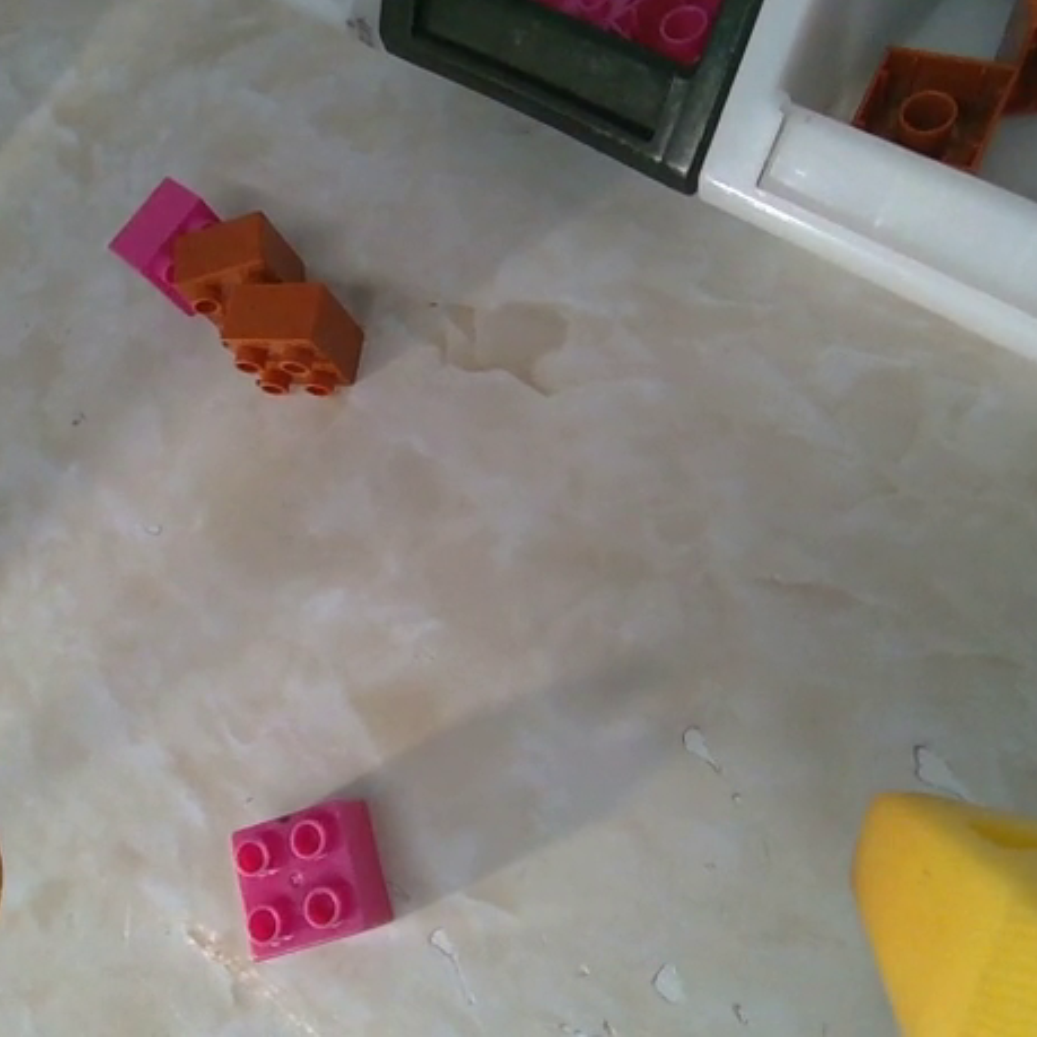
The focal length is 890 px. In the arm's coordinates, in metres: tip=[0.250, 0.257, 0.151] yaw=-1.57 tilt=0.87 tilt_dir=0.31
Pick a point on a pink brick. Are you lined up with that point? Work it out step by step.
Pink brick: pixel (310, 879)
Going straight down, the gripper lands at: (620, 839)
Gap right in the image: about -0.074 m
Gap up in the image: about -0.009 m
Image right, in the arm's axes = (cos(yaw), sin(yaw)) = (cos(-1.57), sin(-1.57)) = (0.001, -1.000)
Image up, in the arm's axes = (-sin(yaw), cos(yaw)) = (1.000, 0.001)
Move = gap right * image right + gap up * image up = -0.074 * (0.001, -1.000) + (-0.009) * (1.000, 0.001) = (-0.009, 0.074) m
New position = tip + move = (0.250, 0.257) + (-0.009, 0.074) = (0.241, 0.331) m
Length of the move = sqrt((-0.009)^2 + 0.074^2) = 0.075 m
Lined up (within 0.02 m)? 0.075 >= 0.02, so no
